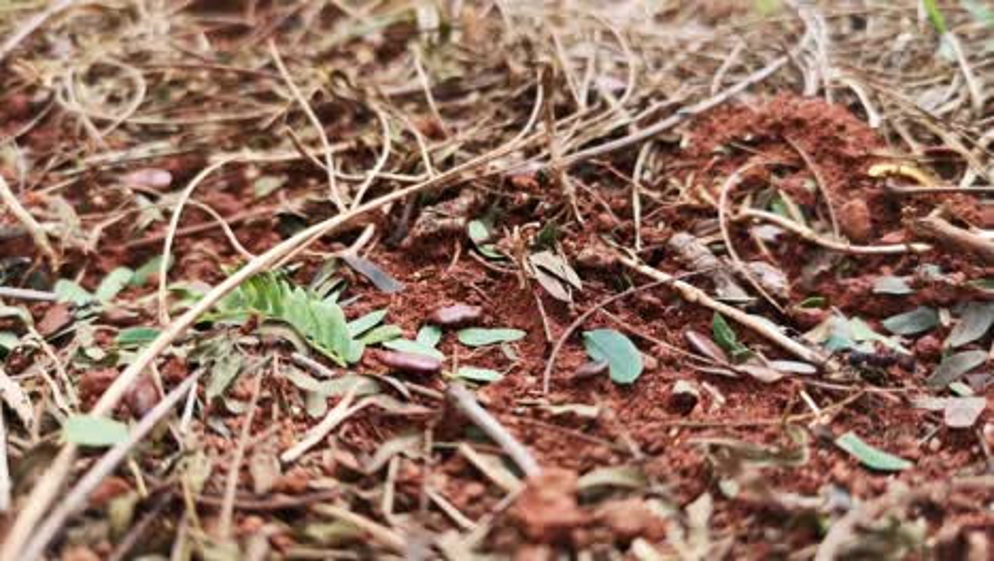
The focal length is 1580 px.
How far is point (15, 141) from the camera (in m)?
0.385
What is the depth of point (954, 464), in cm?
28.0
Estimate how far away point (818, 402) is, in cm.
29.1
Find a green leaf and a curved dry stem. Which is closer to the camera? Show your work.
Green leaf: pixel (871, 453), depth ≈ 28.0 cm
Curved dry stem: pixel (829, 243), depth ≈ 33.0 cm
Compare the depths: 28.0 < 33.0
Closer to the camera: green leaf
